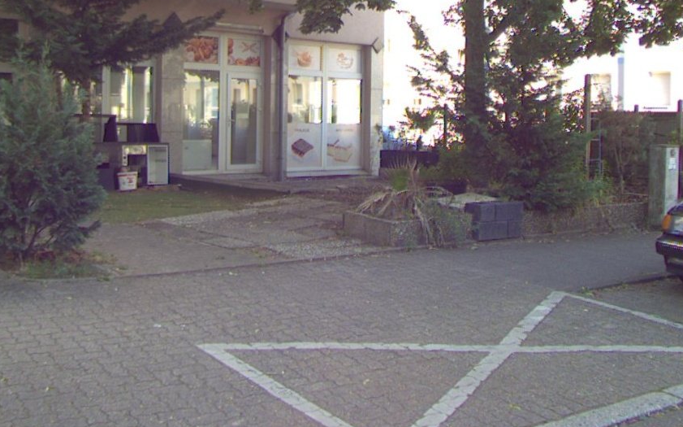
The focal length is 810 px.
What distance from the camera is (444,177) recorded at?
1084 cm

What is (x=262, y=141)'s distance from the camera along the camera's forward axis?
17.9 m

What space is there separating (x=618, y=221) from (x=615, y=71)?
92.7ft

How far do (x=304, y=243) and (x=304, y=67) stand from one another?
10523 mm

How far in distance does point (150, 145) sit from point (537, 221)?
8.06m

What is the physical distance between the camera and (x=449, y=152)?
10.8 metres

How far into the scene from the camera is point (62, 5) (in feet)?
46.4

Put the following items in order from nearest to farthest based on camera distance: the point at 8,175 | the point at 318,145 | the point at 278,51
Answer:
1. the point at 8,175
2. the point at 278,51
3. the point at 318,145

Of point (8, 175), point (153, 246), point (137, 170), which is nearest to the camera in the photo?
point (8, 175)

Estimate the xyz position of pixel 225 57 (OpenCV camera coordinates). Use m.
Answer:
(-2.51, -3.22, 17.06)

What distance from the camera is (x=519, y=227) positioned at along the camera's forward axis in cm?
988

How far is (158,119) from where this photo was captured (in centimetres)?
1598

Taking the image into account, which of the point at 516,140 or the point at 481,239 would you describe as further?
the point at 516,140

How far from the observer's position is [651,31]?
15.7m

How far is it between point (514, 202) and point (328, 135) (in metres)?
9.87

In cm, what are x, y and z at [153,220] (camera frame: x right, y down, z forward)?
(-240, 10, 1013)

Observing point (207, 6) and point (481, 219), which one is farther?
point (207, 6)

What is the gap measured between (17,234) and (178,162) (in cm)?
902

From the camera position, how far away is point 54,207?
698 cm

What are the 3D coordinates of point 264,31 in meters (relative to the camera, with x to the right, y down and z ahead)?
(-1.71, -3.85, 17.41)

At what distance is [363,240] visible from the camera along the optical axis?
901 cm

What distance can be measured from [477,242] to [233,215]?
320 cm

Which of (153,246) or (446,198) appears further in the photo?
(446,198)
